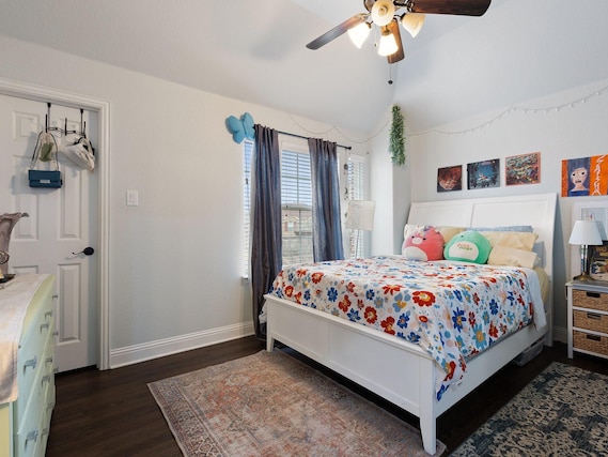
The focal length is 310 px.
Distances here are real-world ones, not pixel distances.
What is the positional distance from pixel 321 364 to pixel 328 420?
0.64 m

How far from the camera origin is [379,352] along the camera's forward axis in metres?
1.80

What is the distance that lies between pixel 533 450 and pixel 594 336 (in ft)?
4.99

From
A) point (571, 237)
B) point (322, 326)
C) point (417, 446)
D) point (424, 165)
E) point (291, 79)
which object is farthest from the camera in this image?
point (424, 165)

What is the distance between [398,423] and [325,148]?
115 inches

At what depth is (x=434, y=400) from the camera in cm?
152

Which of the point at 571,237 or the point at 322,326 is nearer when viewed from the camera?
the point at 322,326

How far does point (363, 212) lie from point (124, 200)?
2475 millimetres

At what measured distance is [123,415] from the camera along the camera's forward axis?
1.92m

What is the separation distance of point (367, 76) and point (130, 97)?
2455 mm

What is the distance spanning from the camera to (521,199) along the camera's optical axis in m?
3.17

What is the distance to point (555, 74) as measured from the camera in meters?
2.86

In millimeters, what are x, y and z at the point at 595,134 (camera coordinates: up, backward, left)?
(863, -2759, -2680)

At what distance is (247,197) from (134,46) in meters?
1.54

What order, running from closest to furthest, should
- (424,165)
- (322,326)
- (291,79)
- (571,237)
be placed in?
(322,326) → (571,237) → (291,79) → (424,165)

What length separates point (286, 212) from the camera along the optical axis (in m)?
3.61

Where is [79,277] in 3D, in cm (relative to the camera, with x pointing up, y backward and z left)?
(-39, -255, 177)

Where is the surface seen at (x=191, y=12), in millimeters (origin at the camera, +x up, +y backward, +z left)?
(1669, -2453, 862)

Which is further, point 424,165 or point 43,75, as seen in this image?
point 424,165

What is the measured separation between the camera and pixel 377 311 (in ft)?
6.07

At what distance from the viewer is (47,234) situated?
95.7 inches

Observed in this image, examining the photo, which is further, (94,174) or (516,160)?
(516,160)

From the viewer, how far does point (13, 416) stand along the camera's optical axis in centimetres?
94
